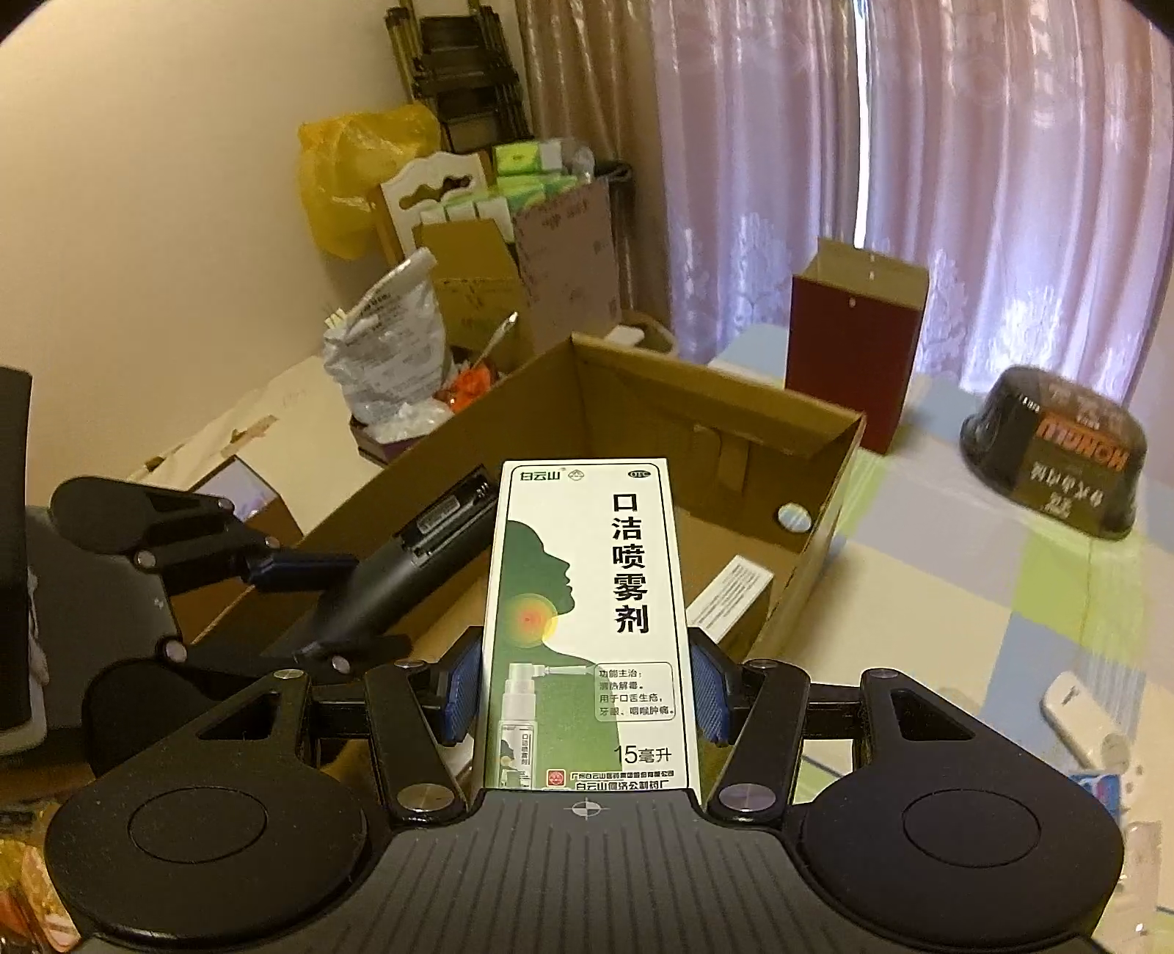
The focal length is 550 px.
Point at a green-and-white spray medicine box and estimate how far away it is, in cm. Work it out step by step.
Location: (588, 616)
Edge pixels: (485, 626), (686, 626)
Size in pixels = 686 - 485 = 201 px
Real size ≈ 4.9 cm
Distance = focal length · real size / size in pixels = 550 · 4.9 / 201 = 13.4 cm
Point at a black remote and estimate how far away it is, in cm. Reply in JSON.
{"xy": [396, 573], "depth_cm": 21.5}
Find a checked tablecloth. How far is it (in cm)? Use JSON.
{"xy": [1028, 587], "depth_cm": 31.8}
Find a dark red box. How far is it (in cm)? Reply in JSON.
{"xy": [855, 338], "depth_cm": 38.6}
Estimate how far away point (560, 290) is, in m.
1.12
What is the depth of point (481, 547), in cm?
22.6
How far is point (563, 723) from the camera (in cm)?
11.4
